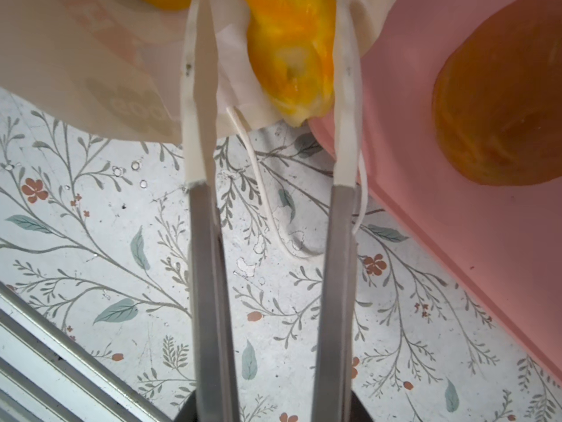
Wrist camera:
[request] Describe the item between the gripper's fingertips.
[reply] a shiny yellow-orange item
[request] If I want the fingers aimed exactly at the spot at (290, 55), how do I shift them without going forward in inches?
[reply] Pointing the fingers straight at the spot at (290, 55) calls for a shift of 0.4 in to the right and 3.8 in up.
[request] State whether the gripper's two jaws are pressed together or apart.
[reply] apart
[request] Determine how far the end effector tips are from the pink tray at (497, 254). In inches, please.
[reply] The distance separating the pink tray at (497, 254) from the fingertips is 7.6 in.
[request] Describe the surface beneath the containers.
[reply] white surface with a floral vine pattern
